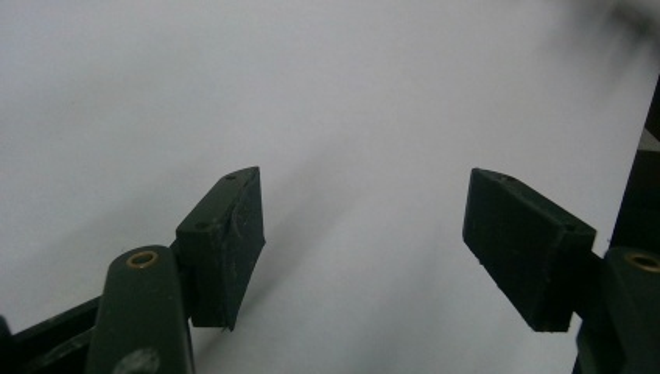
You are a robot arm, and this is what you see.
Please compare pixel [226, 165] and pixel [221, 22] and say which is nearer to the camera. Format: JSON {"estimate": "pixel [226, 165]"}
What's the range from the camera to pixel [495, 349] in meters? Format: JSON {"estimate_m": 0.156}
Tell me how far into the scene pixel [273, 141] sits, measured from the camera. Use meters. Format: JSON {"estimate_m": 0.160}
What's the depth of pixel [337, 314] in this frame in meters? Format: JSON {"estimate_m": 0.140}
In this picture, how far from the camera is pixel [120, 172] in meters? Format: JSON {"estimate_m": 0.134}
How far back from the lens is pixel [114, 109] in meters? Format: JSON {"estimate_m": 0.143}
Tell me how far it is between pixel [226, 165] and pixel [221, 22]. Use meters. Format: JSON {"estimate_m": 0.083}
